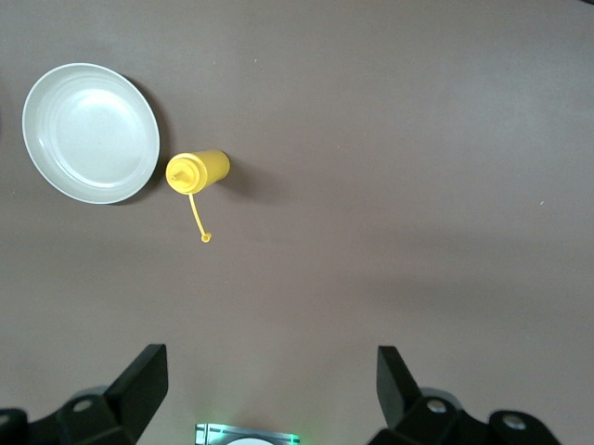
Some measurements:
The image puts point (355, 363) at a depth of 62.5 cm.
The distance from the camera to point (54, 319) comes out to 61.9 cm.
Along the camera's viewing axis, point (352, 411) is 65.0 cm out.
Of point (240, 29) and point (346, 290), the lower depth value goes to point (240, 29).
